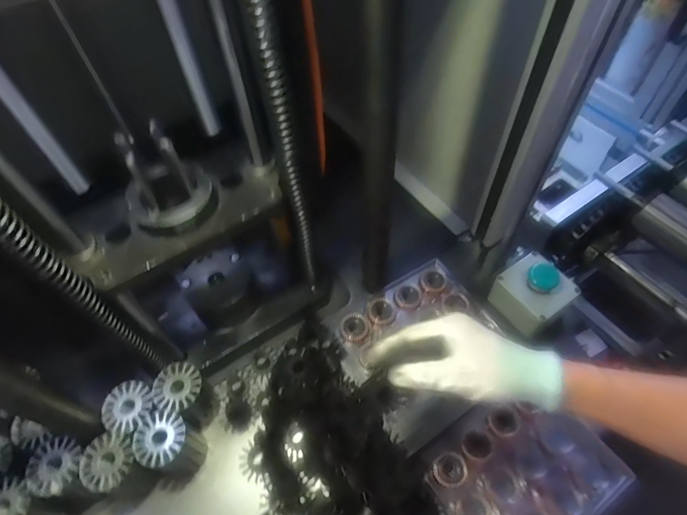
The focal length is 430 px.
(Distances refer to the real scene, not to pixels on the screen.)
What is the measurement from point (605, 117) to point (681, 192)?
43.5 cm

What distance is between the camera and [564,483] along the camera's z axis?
0.493 m

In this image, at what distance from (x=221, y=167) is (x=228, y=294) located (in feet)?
0.535

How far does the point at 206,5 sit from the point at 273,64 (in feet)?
0.203

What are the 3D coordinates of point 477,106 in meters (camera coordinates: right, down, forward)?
(0.168, -0.189, 0.539)

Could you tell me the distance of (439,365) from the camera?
0.374 m

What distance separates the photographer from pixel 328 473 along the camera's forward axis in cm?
45.4

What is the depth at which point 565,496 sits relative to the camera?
48.7 cm

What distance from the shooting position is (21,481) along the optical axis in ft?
1.400

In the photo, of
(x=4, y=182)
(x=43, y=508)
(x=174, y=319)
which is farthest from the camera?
(x=174, y=319)

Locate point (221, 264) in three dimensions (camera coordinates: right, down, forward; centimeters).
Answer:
(-15.8, 0.9, 55.5)

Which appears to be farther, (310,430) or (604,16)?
(310,430)

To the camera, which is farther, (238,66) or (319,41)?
(319,41)

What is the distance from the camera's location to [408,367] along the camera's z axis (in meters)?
0.380

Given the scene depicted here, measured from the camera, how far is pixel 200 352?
545 mm

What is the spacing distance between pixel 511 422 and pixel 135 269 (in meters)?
0.451

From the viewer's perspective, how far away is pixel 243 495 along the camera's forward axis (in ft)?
1.584

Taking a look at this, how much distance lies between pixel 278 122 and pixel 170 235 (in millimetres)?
147

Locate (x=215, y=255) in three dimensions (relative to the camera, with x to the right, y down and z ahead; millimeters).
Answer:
(-168, -3, 562)

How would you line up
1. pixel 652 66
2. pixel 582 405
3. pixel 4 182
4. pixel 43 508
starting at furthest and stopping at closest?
pixel 652 66
pixel 43 508
pixel 582 405
pixel 4 182

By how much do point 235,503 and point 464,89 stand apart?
56.2 centimetres

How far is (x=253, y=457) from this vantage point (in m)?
0.498

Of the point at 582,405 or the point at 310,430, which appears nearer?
the point at 582,405
